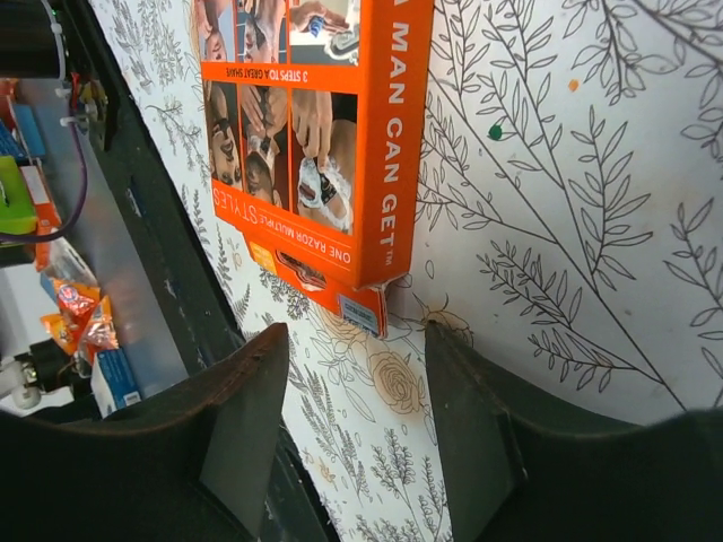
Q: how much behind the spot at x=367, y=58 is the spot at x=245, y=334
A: ~6.3 in.
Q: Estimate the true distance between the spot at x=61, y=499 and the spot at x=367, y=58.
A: ~4.2 in.
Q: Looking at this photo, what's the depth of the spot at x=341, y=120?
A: ~4.8 in.
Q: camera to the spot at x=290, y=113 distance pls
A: ~5.5 in.
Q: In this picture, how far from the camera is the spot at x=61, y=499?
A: ~1.7 in.
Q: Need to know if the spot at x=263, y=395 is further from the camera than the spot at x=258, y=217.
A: No.
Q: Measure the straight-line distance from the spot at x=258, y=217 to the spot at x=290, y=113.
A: ~1.8 in.
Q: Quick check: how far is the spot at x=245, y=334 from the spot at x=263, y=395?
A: ~6.7 in.
